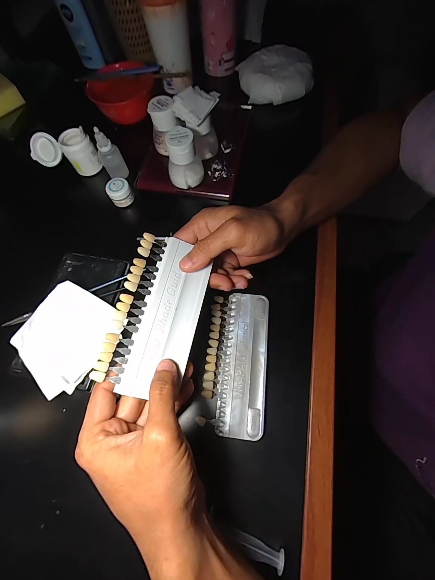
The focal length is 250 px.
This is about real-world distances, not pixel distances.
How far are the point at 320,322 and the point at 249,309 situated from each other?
3.21 inches

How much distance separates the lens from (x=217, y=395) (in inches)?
10.24

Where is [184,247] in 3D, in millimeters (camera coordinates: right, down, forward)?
(-34, -43, 254)

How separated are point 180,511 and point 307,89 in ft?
1.871

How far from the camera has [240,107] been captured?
1.404ft

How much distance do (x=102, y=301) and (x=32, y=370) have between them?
10.0 cm

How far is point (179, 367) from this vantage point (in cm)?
22.2

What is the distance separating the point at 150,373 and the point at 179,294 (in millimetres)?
76

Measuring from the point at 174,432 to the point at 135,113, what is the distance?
17.66 inches

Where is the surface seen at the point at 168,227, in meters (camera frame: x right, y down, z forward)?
(-0.080, -0.102, 0.404)

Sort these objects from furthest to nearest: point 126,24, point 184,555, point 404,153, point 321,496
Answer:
point 126,24 → point 404,153 → point 321,496 → point 184,555

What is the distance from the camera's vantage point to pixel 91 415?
7.49 inches

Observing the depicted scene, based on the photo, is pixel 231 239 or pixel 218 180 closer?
pixel 231 239

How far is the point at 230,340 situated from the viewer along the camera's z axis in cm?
27.7

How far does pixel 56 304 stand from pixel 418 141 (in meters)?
0.450

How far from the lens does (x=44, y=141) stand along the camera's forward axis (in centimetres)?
35.7

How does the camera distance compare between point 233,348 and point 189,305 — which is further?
point 233,348

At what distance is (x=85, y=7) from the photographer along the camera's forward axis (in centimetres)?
43.6

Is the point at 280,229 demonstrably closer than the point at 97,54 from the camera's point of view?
Yes

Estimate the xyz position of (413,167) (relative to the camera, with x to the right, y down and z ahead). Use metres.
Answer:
(0.238, -0.148, 0.300)

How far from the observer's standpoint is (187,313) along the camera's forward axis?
0.784ft

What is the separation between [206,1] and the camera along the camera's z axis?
0.379 m

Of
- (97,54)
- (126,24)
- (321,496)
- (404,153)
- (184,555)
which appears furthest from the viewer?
(97,54)
